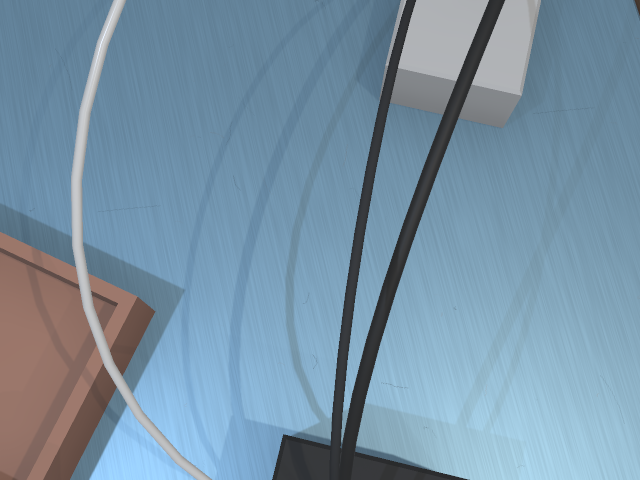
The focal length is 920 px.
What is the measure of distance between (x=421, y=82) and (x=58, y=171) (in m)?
0.23

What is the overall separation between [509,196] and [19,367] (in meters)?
0.31

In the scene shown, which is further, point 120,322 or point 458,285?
point 458,285

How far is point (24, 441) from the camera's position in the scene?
1.725 feet

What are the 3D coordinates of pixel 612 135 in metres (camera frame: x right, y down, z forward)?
(0.180, -0.064, 0.570)

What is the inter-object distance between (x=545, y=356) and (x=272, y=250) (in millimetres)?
172

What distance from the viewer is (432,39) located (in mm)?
520

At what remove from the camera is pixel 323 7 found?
1.928 feet

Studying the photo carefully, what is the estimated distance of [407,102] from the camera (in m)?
0.56

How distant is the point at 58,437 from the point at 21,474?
0.216ft

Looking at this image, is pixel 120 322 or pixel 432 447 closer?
pixel 120 322

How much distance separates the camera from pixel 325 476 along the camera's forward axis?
419 mm

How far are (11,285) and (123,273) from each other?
6.6 centimetres

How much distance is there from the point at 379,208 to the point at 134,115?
0.16m

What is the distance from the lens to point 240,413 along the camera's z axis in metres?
0.53

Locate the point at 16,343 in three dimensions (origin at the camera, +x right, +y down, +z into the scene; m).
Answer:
(-0.177, 0.060, 0.538)

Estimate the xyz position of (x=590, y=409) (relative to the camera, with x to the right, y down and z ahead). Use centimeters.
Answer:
(15.6, 9.8, 53.4)

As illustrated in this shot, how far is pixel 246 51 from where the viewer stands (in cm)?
58.1

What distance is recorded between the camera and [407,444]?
1.735ft

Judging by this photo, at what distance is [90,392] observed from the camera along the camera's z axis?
0.48 metres
